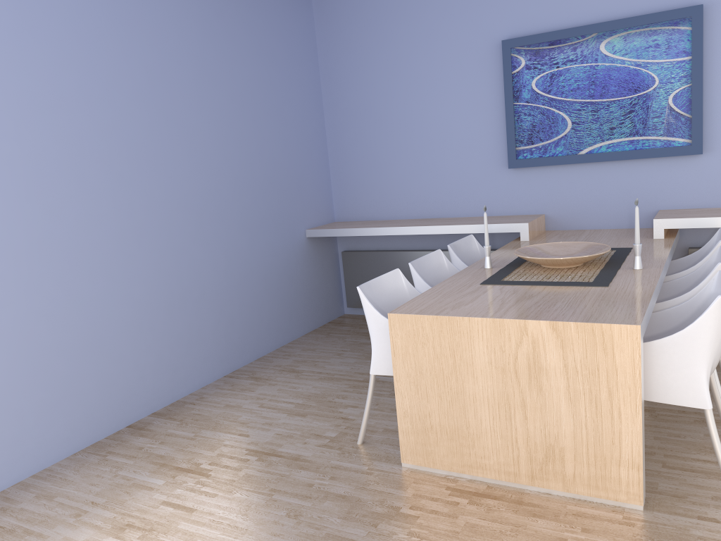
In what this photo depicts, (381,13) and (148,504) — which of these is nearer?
(148,504)

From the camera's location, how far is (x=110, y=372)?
349 cm

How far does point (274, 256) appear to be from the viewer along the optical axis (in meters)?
4.77

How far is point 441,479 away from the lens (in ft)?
8.81

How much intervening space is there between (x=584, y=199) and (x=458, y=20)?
5.29 ft

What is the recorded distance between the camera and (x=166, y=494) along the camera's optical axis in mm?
2782

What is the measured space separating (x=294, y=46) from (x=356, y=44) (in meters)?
0.50

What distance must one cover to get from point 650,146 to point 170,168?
309 centimetres

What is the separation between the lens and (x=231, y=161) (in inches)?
171

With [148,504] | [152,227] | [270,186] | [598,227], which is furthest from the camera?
[270,186]

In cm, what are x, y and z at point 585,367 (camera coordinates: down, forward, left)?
(36, 232, -84)

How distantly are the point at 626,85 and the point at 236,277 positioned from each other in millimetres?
2916

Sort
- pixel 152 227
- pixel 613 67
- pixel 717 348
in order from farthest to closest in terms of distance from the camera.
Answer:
pixel 613 67
pixel 152 227
pixel 717 348

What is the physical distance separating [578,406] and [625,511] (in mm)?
422

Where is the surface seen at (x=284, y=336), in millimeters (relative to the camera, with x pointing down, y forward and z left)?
(515, 4882, 592)

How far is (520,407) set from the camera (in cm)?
248

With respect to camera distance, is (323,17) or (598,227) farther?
(323,17)

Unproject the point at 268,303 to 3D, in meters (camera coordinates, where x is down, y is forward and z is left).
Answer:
(0.25, 4.70, 0.69)

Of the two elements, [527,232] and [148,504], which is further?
[527,232]

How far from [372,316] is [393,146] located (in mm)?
2484

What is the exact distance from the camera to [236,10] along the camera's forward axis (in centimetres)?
437

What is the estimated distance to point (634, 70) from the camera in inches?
160

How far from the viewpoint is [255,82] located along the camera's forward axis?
179 inches
